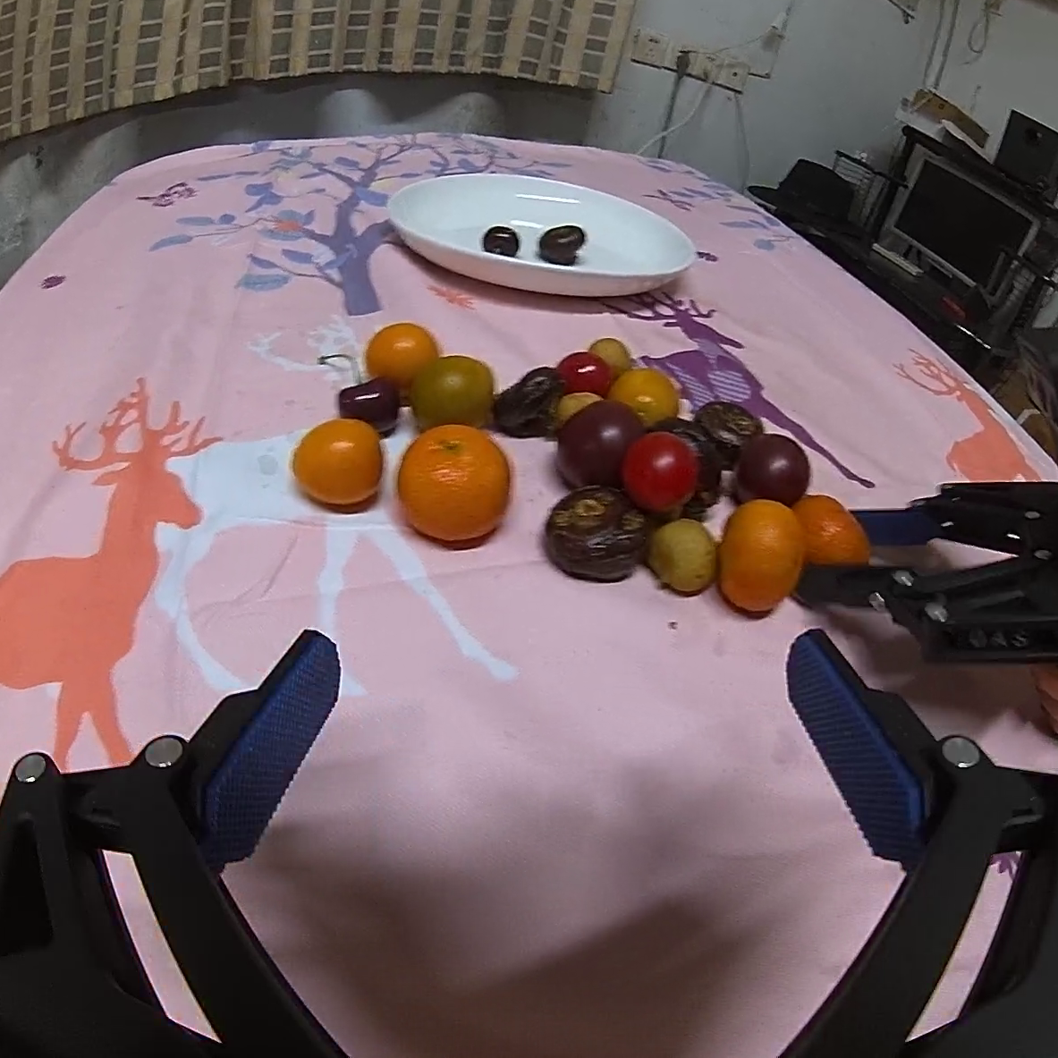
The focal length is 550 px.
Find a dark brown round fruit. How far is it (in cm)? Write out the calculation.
Pixel: (596, 535)
Opposite edges: (545, 533), (649, 533)
Size in pixels = 649 - 545 = 104 px
Physical size ≈ 3.9 cm
Distance from the camera = focal length * physical size / size in pixels = 550 * 3.9 / 104 = 20.6 cm
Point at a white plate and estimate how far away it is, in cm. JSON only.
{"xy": [630, 252], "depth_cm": 45.9}
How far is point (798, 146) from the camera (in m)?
1.27
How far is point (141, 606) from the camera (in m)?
0.15
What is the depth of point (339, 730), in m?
0.15
